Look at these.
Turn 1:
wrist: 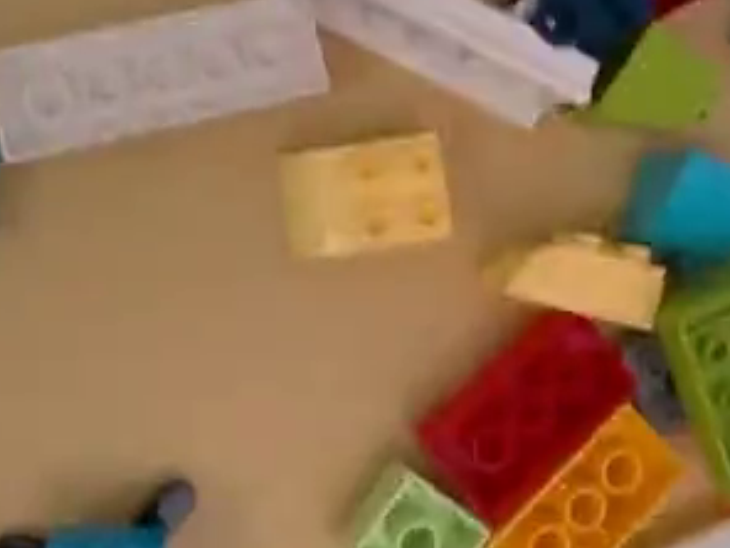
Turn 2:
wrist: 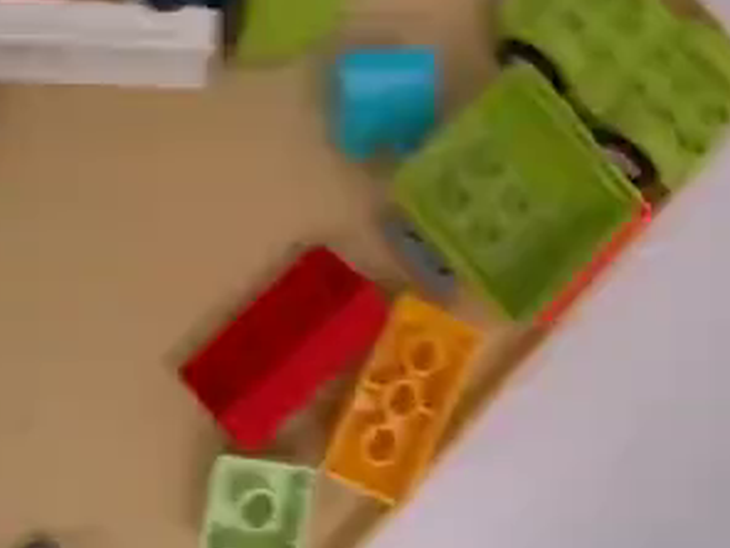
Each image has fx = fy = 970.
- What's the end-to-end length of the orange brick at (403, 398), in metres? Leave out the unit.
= 0.065
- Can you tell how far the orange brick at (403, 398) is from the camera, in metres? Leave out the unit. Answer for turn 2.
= 0.322
